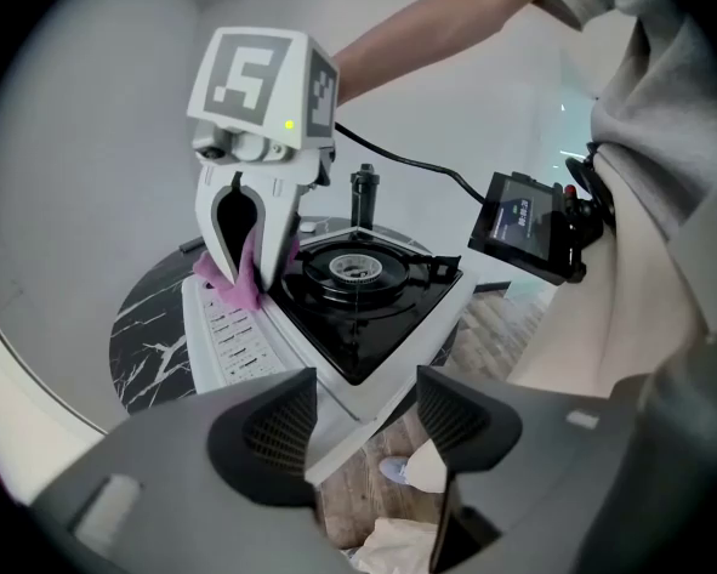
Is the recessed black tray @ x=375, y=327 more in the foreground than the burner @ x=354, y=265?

Yes

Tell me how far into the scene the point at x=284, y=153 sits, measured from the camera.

0.101 m

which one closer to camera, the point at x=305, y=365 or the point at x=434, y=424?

The point at x=434, y=424

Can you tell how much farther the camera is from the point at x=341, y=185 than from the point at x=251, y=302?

0.734 m

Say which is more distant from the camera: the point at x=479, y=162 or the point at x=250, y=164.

The point at x=479, y=162

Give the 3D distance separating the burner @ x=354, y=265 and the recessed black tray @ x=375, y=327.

0.121 m

